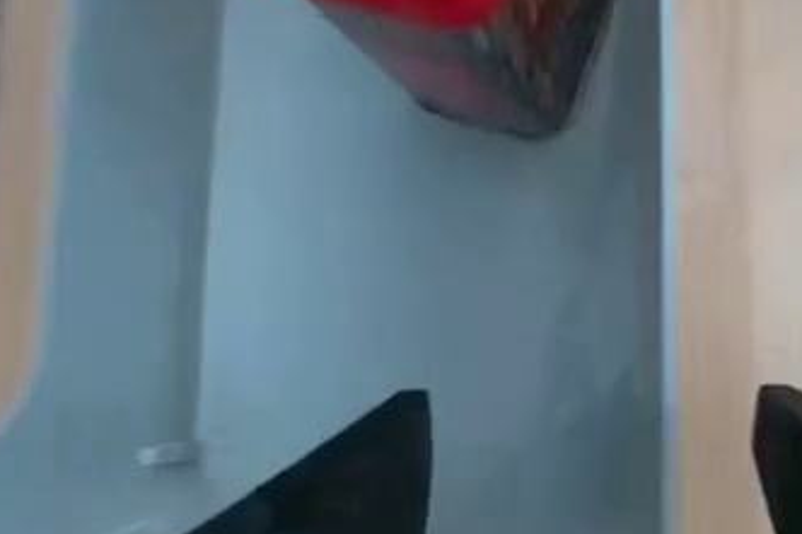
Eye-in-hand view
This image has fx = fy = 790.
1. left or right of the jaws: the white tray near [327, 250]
Left.
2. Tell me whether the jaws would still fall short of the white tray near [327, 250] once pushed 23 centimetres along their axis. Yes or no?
No.
